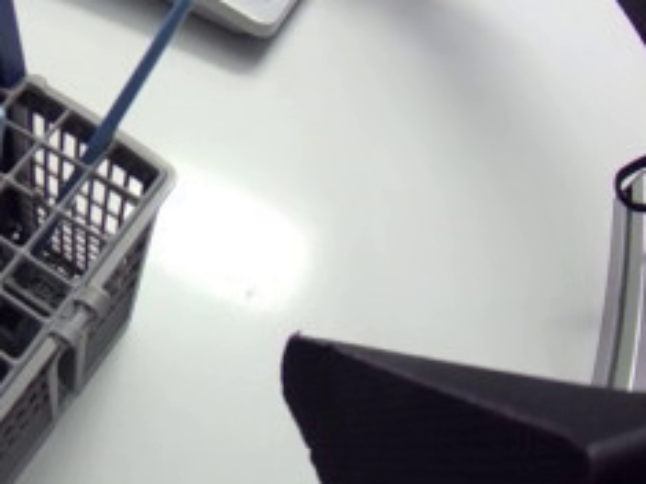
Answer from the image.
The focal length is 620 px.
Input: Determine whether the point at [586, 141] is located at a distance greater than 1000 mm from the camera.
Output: no
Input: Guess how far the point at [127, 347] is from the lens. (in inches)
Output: 10.9 in
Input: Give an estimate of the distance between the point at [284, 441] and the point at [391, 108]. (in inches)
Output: 9.1 in
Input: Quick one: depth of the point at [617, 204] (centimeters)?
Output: 45.1 cm
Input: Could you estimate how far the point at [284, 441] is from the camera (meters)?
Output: 0.284 m
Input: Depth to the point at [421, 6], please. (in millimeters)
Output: 494 mm
